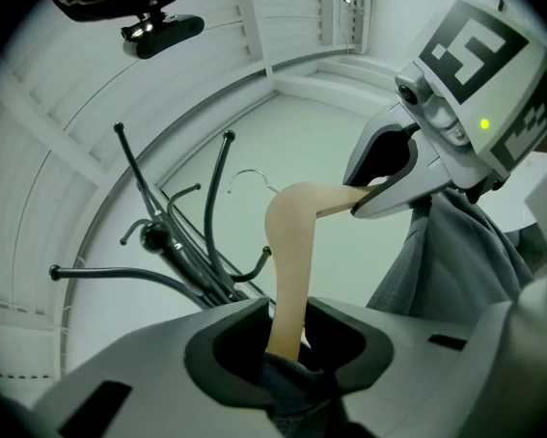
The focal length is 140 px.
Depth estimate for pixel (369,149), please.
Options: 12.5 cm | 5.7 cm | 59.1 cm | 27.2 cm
12.5 cm
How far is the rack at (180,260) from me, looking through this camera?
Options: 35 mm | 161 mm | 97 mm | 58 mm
97 mm
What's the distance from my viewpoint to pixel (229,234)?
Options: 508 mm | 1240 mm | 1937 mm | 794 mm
794 mm
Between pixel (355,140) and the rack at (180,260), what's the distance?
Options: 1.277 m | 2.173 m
1.277 m
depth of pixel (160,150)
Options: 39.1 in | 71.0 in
39.1 in
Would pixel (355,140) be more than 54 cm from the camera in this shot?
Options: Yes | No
Yes
